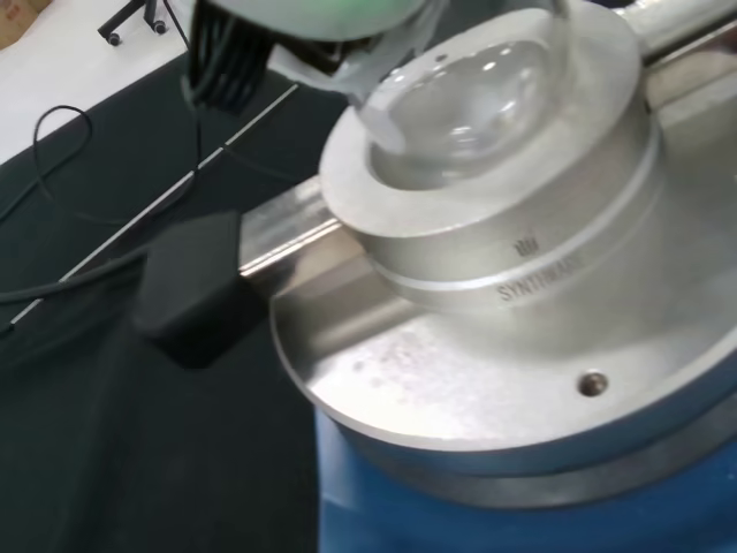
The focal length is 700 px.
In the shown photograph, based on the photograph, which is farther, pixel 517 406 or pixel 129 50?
pixel 129 50

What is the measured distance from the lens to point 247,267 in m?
0.17

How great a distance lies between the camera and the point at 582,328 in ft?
0.46

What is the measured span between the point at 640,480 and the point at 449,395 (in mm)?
42

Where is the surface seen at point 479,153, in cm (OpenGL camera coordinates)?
(2.4, 2.8, -15.7)

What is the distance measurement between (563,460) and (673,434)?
0.02 meters

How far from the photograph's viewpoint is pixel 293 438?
0.29 meters

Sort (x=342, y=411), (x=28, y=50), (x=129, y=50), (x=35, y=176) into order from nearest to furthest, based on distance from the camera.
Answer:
(x=342, y=411)
(x=35, y=176)
(x=129, y=50)
(x=28, y=50)

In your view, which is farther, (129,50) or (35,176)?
(129,50)

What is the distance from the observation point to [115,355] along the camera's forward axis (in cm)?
38.5

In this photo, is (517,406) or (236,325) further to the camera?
(236,325)

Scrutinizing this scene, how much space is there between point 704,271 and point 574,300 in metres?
0.03

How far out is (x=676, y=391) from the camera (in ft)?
0.41

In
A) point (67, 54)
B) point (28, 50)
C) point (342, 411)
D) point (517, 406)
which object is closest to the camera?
point (517, 406)

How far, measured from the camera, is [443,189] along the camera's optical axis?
5.72 inches

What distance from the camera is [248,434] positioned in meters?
0.30

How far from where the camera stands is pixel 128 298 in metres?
0.42

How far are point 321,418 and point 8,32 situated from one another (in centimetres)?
414.0

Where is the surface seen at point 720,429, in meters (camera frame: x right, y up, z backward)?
(0.069, -0.030, -0.142)

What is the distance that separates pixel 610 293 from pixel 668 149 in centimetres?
3.9

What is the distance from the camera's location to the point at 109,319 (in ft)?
1.35

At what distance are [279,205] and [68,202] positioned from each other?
43.1 centimetres

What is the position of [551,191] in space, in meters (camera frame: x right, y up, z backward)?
(0.034, 0.016, -0.135)
